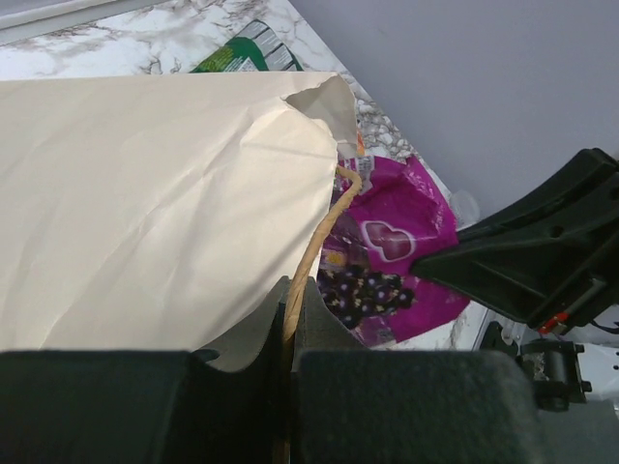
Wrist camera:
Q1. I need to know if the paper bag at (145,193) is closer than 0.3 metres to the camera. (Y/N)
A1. Y.

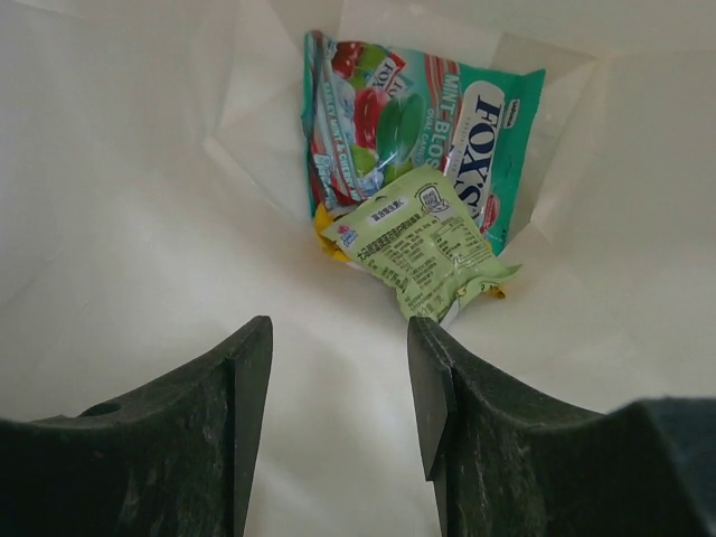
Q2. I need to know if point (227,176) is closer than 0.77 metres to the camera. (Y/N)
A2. Y.

